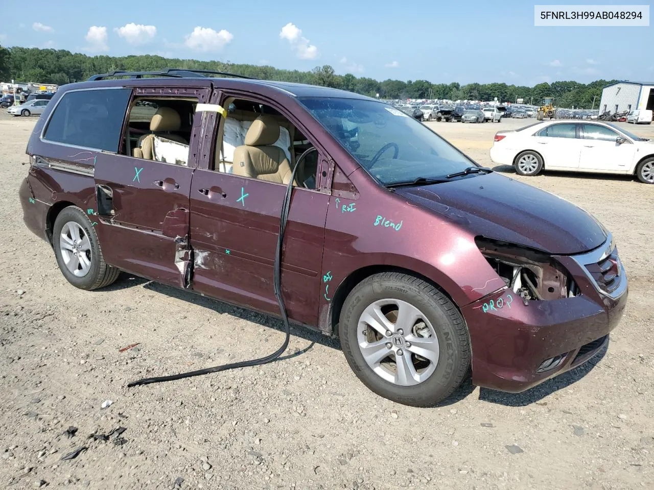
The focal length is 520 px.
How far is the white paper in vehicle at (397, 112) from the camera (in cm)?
459.8
